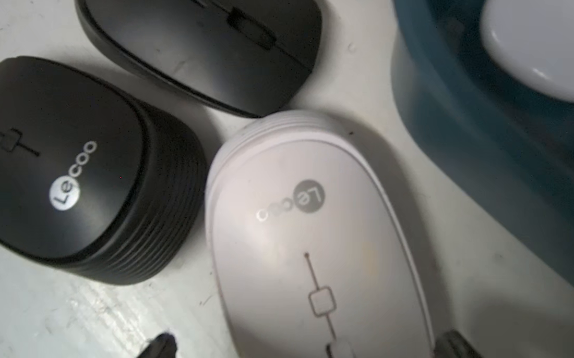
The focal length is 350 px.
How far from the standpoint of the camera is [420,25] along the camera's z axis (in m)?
0.066

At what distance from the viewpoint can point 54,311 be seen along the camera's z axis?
13.6 cm

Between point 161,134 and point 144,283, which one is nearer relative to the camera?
point 161,134

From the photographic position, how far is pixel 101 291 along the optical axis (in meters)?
0.135

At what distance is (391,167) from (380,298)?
49 millimetres

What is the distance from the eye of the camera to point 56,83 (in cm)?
12.3

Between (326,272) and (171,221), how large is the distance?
0.050 meters

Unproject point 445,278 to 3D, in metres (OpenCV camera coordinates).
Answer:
(0.056, 0.032, 0.123)

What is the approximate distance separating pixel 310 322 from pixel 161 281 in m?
0.063

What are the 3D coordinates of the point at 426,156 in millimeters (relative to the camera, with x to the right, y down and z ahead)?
(53, -8, 129)

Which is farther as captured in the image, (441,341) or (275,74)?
(275,74)

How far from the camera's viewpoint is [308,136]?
10.1 cm

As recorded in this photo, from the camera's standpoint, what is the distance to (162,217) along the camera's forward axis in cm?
11.0

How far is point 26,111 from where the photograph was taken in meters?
0.122

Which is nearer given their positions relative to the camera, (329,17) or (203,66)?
(203,66)

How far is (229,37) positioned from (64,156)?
0.203ft

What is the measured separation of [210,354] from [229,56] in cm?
9.6

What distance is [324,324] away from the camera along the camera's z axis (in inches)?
3.86

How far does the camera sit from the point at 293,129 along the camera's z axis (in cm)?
10.3

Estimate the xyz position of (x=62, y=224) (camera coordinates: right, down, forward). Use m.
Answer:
(-0.066, 0.012, 0.110)

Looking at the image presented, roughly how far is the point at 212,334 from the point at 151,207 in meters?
0.050
